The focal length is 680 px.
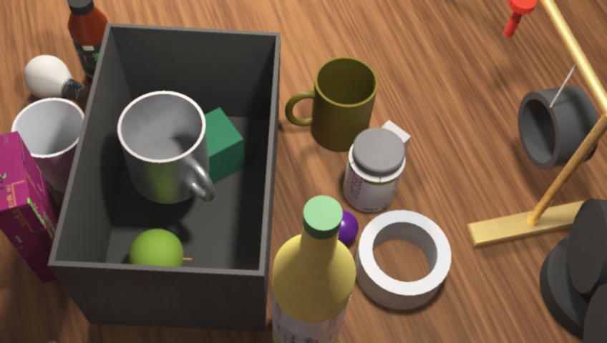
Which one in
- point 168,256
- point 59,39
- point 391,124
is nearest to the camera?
point 168,256

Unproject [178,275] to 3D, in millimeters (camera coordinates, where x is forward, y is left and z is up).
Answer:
(639, 117, -98)

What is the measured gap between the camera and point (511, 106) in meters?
0.96

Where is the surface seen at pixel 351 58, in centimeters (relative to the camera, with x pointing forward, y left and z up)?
(85.8, -6.0, 14.3)

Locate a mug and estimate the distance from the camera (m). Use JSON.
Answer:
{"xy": [166, 138], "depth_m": 0.817}

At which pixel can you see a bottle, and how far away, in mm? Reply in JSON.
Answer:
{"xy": [86, 33], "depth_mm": 855}

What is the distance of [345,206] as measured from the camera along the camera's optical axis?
866 mm

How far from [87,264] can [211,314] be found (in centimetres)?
15.8

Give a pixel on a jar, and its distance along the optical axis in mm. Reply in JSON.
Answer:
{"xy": [374, 169], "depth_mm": 775}

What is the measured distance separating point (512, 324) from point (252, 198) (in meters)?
0.35

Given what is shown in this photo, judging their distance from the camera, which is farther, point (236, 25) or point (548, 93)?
point (236, 25)

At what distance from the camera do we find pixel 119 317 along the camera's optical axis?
75.3 centimetres

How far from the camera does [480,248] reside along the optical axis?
844 mm

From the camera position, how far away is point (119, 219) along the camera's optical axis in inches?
33.06

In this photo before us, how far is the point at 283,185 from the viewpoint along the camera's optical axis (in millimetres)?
878

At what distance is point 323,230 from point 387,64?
525mm

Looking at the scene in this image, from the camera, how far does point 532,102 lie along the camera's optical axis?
813 mm

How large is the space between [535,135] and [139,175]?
1.562 feet

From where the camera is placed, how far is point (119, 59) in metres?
0.83

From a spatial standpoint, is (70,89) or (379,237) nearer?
(379,237)
